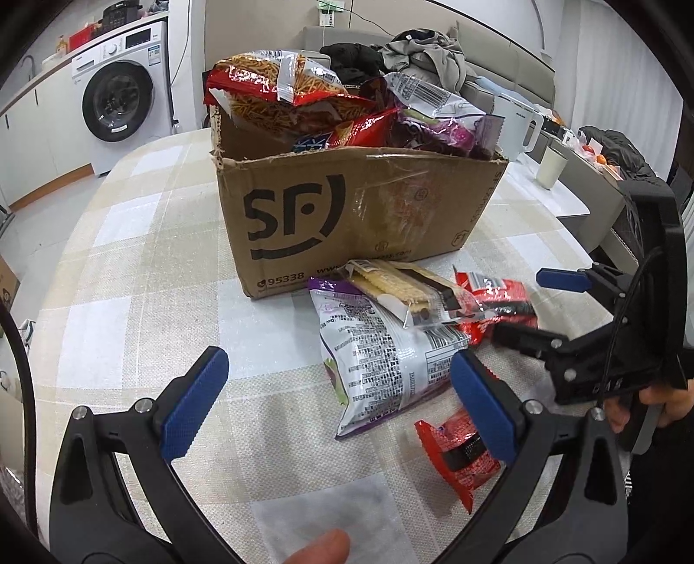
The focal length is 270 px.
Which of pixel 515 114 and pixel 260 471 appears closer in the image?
pixel 260 471

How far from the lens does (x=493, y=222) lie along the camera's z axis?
0.994ft

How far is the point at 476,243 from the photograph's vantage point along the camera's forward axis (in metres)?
0.27

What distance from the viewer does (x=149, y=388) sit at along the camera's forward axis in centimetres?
14.6

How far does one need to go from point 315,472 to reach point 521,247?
32.4 cm

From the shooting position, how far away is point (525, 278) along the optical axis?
9.55 inches

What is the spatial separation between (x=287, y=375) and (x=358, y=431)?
5.9 cm

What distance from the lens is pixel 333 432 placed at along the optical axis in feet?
0.47

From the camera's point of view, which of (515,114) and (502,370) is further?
(515,114)

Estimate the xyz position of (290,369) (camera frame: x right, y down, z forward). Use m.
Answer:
(-0.032, 0.063, 0.169)

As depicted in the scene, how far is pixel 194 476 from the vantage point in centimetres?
11.2

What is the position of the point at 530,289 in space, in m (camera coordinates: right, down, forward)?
(0.207, 0.016, 0.234)

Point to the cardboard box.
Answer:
(347,217)

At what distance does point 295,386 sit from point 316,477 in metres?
0.06

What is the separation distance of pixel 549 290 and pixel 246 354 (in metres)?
0.32

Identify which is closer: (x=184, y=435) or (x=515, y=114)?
(x=184, y=435)

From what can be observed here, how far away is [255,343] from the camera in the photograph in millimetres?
178

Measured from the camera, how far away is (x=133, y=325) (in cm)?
17.5

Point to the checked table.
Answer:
(130, 269)

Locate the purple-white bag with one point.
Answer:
(382, 356)
